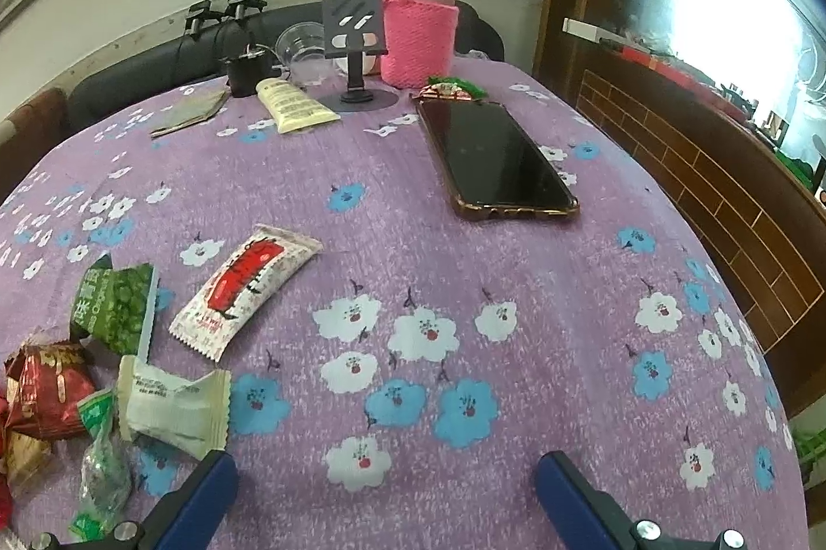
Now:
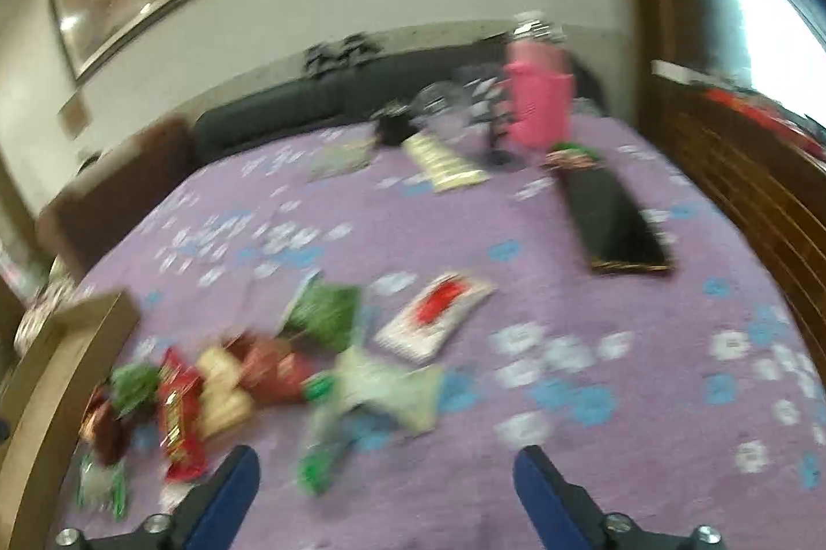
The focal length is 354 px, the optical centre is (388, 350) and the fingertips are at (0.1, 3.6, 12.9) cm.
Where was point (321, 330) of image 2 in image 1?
[100, 330]
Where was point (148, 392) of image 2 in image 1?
out of view
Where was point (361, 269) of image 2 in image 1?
[169, 241]
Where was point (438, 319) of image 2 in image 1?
[236, 300]
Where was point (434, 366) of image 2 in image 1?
[224, 370]
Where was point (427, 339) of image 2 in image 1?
[223, 328]
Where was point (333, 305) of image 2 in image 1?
[112, 296]
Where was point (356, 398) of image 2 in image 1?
[132, 425]
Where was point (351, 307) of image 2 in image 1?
[138, 294]
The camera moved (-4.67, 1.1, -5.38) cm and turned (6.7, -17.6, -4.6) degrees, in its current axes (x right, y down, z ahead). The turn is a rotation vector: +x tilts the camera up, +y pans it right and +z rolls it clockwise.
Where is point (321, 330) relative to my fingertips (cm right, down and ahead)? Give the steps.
In image 1: (100, 330)
Lens distortion: too large to triangulate
Depth by eye ≈ 20.7 cm
Right of the camera = (x − centre x) × depth ÷ focal length = (321 − 388) × 20.7 ÷ 354 = -3.9 cm
Down from the camera = (y − centre y) × depth ÷ focal length = (330 − 350) × 20.7 ÷ 354 = -1.2 cm
Offset = (right, down, depth) − fingertips = (-3.9, -1.2, 20.7) − (0.1, 3.6, 12.9) = (-4.0, -4.8, 7.8) cm
Between the fingers? no
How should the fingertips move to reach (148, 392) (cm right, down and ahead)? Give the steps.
In image 1: out of view, so can't triangulate
Depth by eye ≈ 20.7 cm
Right of the camera ≈ -16.9 cm
Down from the camera ≈ 2.9 cm
Offset = (right, down, depth) − fingertips = (-16.9, 2.9, 20.7) − (0.1, 3.6, 12.9) = (-17.0, -0.7, 7.8) cm
Between the fingers? no
